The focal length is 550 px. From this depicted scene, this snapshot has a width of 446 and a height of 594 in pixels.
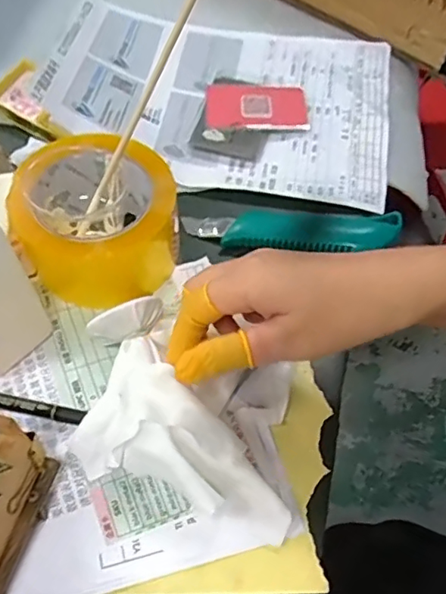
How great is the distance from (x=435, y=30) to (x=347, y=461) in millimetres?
796

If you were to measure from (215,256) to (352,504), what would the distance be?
811 mm

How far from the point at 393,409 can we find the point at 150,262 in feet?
2.961

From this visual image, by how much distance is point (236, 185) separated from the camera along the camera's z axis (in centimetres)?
46.9

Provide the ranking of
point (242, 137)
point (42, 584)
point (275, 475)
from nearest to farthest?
point (42, 584)
point (275, 475)
point (242, 137)

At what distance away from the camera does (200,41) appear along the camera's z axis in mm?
578

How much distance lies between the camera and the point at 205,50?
1.871 feet

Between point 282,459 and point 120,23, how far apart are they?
1.436 feet

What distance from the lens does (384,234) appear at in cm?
42.3

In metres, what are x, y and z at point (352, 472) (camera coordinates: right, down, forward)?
(0.268, 0.365, 1.081)

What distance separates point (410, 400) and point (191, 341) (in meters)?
0.972

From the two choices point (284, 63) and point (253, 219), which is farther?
point (284, 63)

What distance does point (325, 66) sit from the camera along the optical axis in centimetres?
54.9

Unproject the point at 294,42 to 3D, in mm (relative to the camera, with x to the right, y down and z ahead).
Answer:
(68, -233, 581)

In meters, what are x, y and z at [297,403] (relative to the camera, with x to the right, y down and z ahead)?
(0.049, 0.072, 0.355)

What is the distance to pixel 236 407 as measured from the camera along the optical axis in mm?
349

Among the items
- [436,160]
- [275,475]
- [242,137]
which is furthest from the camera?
[436,160]

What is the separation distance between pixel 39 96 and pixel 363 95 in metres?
0.274

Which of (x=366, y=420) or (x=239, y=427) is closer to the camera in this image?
(x=239, y=427)

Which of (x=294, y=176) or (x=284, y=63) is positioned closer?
(x=294, y=176)

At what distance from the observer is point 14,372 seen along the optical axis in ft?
1.195

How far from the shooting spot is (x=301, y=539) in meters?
0.301

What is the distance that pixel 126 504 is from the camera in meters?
0.311
